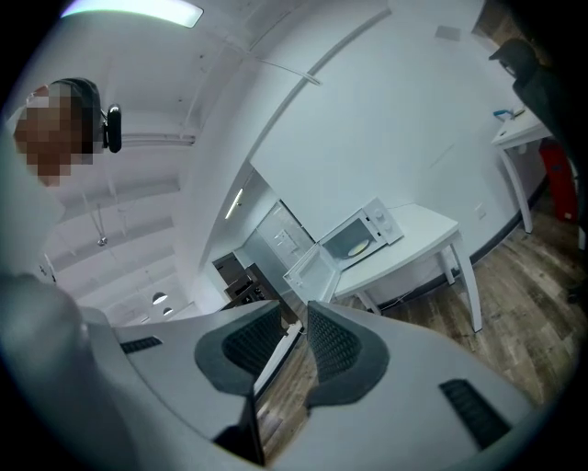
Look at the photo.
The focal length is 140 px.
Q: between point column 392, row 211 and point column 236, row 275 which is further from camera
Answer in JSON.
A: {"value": "point column 236, row 275"}
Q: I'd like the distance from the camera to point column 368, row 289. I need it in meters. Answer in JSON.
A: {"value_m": 1.18}
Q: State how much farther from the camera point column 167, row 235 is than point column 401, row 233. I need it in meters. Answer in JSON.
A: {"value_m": 2.78}
